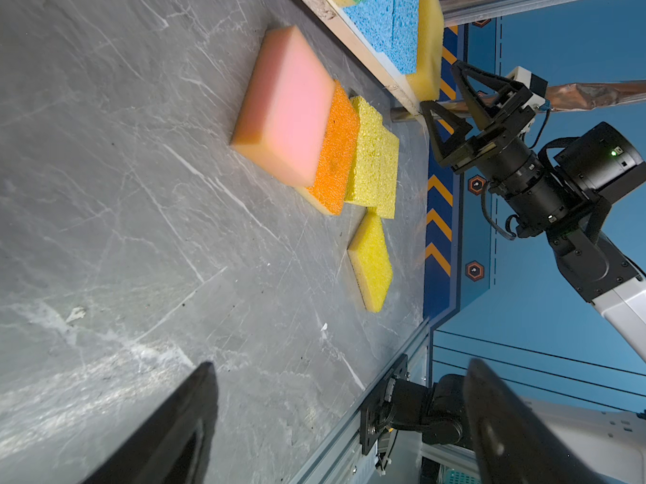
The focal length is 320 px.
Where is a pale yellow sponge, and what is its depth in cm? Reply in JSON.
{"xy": [362, 194], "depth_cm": 39.9}
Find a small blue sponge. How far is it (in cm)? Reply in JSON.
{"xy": [371, 14], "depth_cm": 25.2}
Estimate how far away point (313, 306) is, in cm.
33.7
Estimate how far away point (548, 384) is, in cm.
70.3
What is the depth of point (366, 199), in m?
0.411
